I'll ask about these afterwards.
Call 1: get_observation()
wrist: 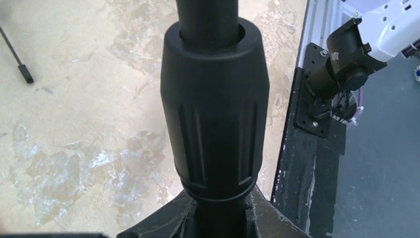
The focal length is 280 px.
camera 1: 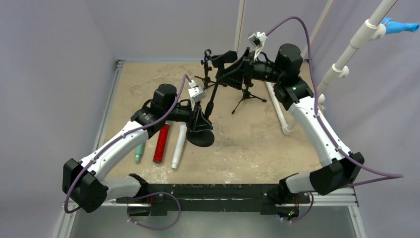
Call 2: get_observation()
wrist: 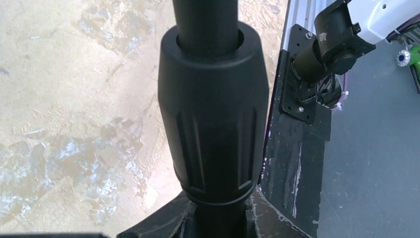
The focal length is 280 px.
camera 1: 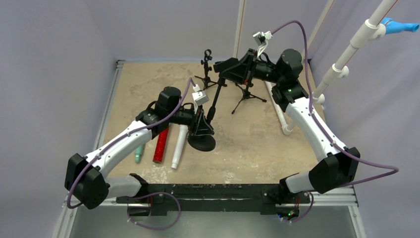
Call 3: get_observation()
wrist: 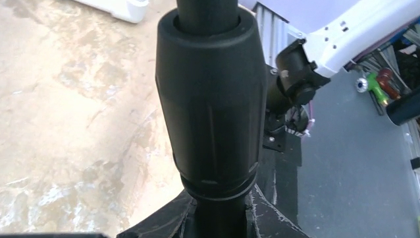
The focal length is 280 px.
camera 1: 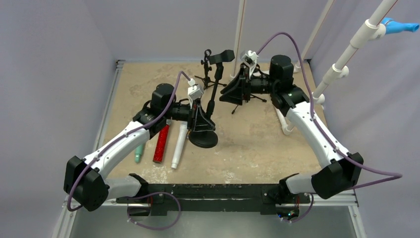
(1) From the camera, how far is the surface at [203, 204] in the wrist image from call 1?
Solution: The surface at [203, 204] in the wrist image from call 1 lies at roughly 8.6 cm from the camera.
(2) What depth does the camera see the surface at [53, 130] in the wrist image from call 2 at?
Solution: From where the picture was taken, the surface at [53, 130] in the wrist image from call 2 is about 32.7 cm away.
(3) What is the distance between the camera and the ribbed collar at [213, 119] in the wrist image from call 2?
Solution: The distance from the camera to the ribbed collar at [213, 119] in the wrist image from call 2 comes out to 6.0 cm.
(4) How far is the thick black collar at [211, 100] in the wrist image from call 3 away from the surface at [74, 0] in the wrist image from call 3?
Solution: The distance separating the thick black collar at [211, 100] in the wrist image from call 3 and the surface at [74, 0] in the wrist image from call 3 is roughly 50.1 cm.
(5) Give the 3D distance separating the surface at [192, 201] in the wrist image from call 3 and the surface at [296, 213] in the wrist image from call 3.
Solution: The straight-line distance between the surface at [192, 201] in the wrist image from call 3 and the surface at [296, 213] in the wrist image from call 3 is 41.5 cm.
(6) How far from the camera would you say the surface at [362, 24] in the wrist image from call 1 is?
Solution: The surface at [362, 24] in the wrist image from call 1 lies at roughly 38.9 cm from the camera.
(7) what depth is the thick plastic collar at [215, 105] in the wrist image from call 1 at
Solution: Judging by eye, the thick plastic collar at [215, 105] in the wrist image from call 1 is 6.1 cm from the camera.
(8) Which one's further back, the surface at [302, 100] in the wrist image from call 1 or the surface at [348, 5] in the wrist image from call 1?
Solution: Ranking the surface at [302, 100] in the wrist image from call 1 and the surface at [348, 5] in the wrist image from call 1 by depth, the farther comes out as the surface at [348, 5] in the wrist image from call 1.
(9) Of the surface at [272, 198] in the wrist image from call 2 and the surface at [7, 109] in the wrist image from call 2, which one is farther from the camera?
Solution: From the camera's viewpoint, the farther of the surface at [7, 109] in the wrist image from call 2 and the surface at [272, 198] in the wrist image from call 2 is the surface at [272, 198] in the wrist image from call 2.
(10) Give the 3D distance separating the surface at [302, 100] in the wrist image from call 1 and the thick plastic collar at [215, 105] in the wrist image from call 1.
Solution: Measured point to point, the surface at [302, 100] in the wrist image from call 1 and the thick plastic collar at [215, 105] in the wrist image from call 1 are 46.9 cm apart.
